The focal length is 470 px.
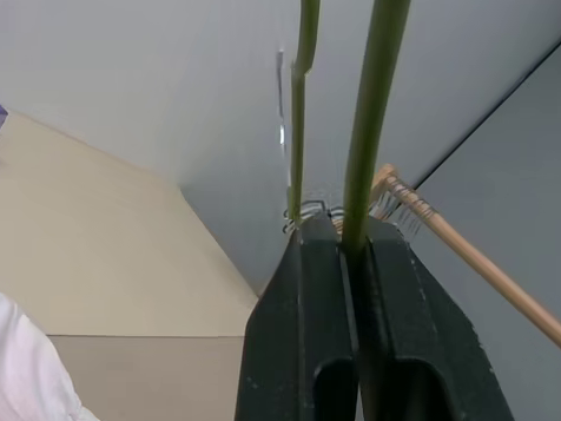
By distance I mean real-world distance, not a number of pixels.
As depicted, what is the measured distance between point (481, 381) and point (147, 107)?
76.4 centimetres

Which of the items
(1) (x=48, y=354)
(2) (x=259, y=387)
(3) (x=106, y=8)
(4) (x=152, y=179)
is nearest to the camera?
(2) (x=259, y=387)

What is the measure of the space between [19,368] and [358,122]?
1.053 ft

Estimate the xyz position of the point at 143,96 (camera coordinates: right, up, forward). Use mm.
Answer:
(-218, 183, 738)

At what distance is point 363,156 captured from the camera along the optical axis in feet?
0.239

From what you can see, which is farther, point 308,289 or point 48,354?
point 48,354

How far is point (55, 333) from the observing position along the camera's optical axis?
14.82 inches

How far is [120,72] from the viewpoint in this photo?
0.688 metres

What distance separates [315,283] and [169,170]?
2.745ft

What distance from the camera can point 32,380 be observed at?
1.011ft

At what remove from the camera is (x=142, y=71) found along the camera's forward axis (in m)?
0.709

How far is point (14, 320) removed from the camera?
32.9 cm

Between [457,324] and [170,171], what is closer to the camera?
[457,324]

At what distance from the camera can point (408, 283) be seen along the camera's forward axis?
2.76 inches

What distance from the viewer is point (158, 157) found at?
0.840 m

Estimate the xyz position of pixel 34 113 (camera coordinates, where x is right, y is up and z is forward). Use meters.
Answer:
(-0.344, 0.136, 0.651)

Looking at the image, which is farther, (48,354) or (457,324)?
(48,354)

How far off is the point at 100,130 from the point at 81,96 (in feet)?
0.228

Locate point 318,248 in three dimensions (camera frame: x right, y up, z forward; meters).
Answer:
(0.006, -0.006, 0.077)

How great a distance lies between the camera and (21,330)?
12.94 inches

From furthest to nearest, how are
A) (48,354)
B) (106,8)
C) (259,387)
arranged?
(106,8), (48,354), (259,387)
